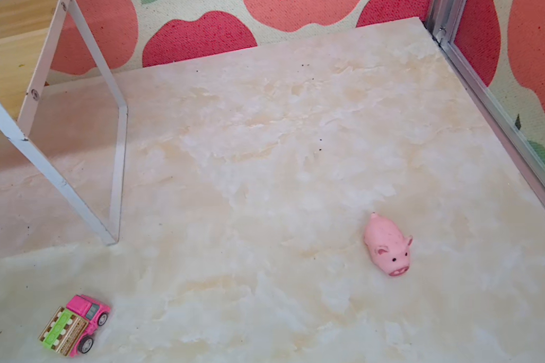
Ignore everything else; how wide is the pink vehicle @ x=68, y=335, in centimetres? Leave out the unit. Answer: 4
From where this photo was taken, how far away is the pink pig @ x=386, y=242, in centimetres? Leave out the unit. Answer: 30
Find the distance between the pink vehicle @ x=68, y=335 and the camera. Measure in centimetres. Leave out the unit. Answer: 29
